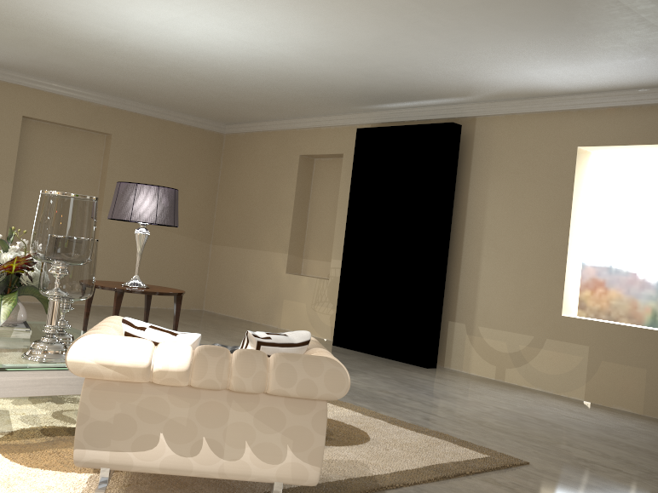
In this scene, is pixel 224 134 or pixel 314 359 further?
pixel 224 134

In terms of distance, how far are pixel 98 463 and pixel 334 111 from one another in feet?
19.6

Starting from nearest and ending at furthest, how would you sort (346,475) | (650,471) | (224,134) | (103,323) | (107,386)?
1. (107,386)
2. (103,323)
3. (346,475)
4. (650,471)
5. (224,134)

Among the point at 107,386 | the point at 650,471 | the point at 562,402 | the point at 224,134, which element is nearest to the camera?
the point at 107,386

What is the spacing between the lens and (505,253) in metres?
6.40

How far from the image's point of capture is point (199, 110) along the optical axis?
8.66 m

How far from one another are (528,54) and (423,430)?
8.64ft

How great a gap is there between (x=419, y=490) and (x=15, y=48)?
546 centimetres

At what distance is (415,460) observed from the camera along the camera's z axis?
339cm

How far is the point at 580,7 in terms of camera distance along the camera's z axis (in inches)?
161

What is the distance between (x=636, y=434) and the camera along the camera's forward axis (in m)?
4.72

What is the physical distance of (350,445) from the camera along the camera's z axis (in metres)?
3.50

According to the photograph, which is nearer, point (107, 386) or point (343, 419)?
point (107, 386)

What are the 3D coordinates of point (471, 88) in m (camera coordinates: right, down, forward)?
(1.17, -1.30, 6.18)

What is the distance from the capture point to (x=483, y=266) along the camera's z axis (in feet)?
21.5

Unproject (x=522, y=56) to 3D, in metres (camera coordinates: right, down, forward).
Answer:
(1.32, -1.30, 5.14)

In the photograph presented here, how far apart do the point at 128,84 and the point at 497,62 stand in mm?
3979

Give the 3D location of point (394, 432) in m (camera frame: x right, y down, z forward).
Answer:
(0.33, 0.94, 3.89)

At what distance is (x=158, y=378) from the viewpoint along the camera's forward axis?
224 cm

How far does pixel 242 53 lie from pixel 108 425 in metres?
4.14

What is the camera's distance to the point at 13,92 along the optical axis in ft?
25.0

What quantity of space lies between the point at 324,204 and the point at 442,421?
4.30 meters

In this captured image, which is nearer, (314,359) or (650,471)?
(314,359)
